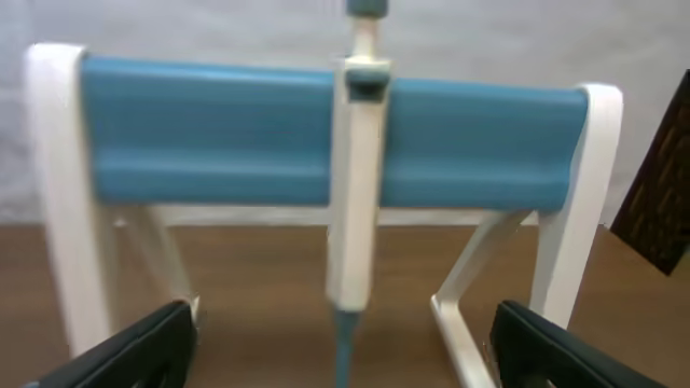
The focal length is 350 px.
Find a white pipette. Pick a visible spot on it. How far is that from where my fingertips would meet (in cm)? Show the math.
Where the fingertips would meet: at (343, 304), depth: about 9.9 cm
White pipette: at (356, 184), depth: about 18.0 cm
Forward = object depth - fingertip depth = 18.0 - 9.9 = 8.1 cm
Right of the fingertips: about 0.7 cm
Down from the fingertips: about -3.6 cm
Distance = sqrt(forward^2 + right^2 + down^2) = sqrt(8.1^2 + 0.7^2 + (-3.6)^2) = 8.9 cm
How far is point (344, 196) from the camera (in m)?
0.183
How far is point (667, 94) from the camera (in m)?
0.488
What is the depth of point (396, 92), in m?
0.183
